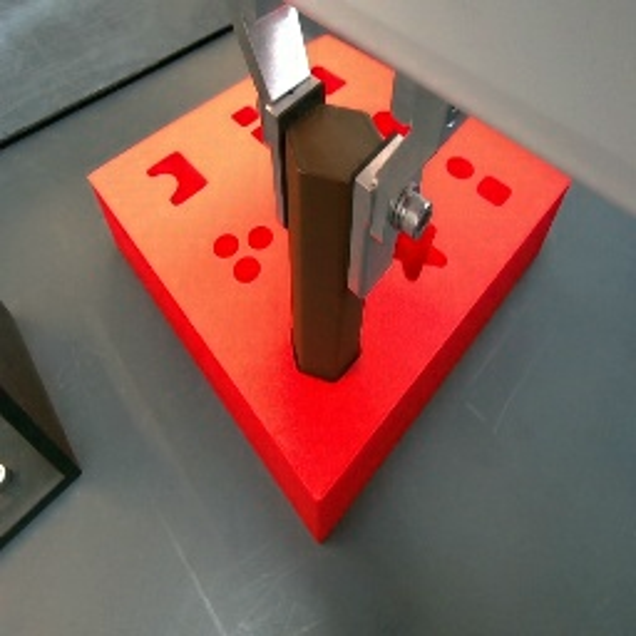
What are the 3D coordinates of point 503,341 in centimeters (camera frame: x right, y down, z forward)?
(12.3, 1.1, 24.7)

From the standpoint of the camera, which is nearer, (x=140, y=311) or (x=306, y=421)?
(x=306, y=421)

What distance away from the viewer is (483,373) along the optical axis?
0.776 feet

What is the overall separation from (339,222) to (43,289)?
252 millimetres

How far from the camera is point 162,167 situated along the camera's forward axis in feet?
0.851

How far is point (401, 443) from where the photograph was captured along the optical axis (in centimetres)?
21.7

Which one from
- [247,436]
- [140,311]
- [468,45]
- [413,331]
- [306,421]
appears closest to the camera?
[468,45]

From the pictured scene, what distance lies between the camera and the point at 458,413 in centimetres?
22.5

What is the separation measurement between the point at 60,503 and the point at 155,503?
51mm

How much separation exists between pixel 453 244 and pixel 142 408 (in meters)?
0.196

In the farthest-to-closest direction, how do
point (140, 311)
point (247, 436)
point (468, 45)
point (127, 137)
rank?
point (127, 137) > point (140, 311) > point (247, 436) > point (468, 45)

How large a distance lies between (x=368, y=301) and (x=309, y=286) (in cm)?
5.6

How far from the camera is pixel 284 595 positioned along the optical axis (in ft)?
0.599

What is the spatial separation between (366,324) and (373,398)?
32mm

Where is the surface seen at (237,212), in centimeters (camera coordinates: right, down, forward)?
(-4.5, -4.8, 23.6)

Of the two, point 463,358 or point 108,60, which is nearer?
point 463,358

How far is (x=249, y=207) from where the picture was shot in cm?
23.8

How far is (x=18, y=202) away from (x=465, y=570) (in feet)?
1.275

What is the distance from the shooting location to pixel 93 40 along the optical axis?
398mm

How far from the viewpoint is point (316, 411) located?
0.566ft

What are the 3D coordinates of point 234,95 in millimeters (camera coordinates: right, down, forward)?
(-59, -130, 301)

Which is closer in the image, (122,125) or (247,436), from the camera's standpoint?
(247,436)

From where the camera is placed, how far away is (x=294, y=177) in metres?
0.129
